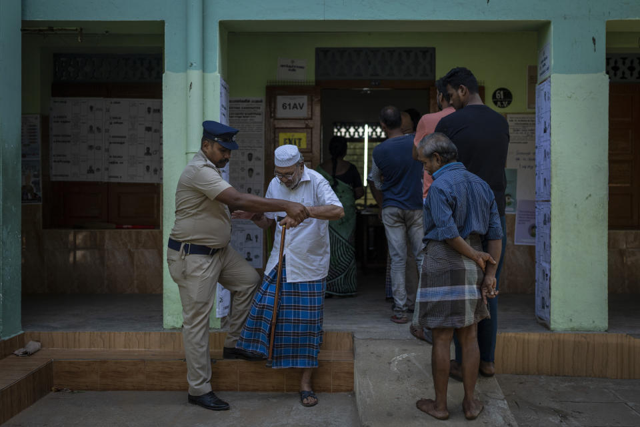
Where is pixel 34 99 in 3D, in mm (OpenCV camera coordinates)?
(-3316, -1319, 7113)

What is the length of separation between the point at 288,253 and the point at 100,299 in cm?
321

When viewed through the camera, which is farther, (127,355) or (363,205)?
(363,205)

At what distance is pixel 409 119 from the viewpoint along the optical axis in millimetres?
6055

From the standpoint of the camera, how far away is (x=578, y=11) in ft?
16.7

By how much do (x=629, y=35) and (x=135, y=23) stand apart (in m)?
5.24

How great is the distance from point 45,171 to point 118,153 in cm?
86

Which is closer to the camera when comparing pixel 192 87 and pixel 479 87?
pixel 192 87

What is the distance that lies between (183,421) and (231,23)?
10.6 feet

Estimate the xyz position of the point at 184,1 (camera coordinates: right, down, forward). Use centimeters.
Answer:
(-114, -178, 516)

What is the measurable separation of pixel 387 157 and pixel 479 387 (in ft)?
7.75

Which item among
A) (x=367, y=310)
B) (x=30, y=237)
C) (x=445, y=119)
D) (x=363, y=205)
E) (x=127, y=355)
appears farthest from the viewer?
(x=363, y=205)

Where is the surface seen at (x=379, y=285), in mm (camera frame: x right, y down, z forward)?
(755, 907, 7758)

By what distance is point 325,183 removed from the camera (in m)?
4.61

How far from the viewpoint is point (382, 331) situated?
5113 millimetres

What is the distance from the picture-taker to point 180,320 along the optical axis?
17.2ft

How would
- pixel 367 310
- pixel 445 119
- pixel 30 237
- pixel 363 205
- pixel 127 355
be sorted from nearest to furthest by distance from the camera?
pixel 445 119
pixel 127 355
pixel 367 310
pixel 30 237
pixel 363 205

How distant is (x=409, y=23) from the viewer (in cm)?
523

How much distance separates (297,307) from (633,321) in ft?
10.4

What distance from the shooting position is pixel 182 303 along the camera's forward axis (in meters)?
4.47

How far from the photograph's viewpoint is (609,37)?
22.2 ft

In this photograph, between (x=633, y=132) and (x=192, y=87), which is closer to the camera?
(x=192, y=87)

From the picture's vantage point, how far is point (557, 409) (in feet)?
14.5
